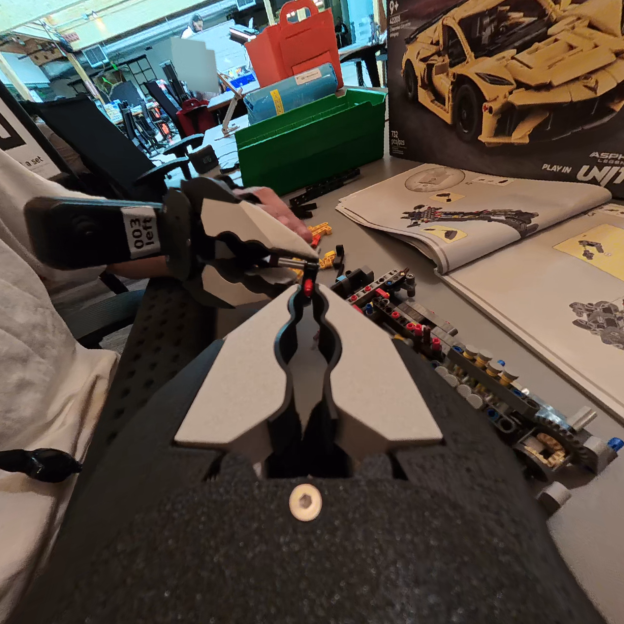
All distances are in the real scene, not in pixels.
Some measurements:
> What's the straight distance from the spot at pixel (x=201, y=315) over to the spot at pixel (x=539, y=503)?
about 31.2 cm
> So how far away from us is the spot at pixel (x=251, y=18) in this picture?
about 464.3 cm
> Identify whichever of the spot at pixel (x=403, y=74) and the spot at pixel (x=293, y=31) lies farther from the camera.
the spot at pixel (x=293, y=31)
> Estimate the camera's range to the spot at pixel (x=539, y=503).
about 13.6 cm
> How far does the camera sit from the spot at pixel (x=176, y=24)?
about 475.2 cm
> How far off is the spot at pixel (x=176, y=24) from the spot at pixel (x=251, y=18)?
about 133.8 cm
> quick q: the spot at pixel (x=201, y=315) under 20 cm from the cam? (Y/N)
N
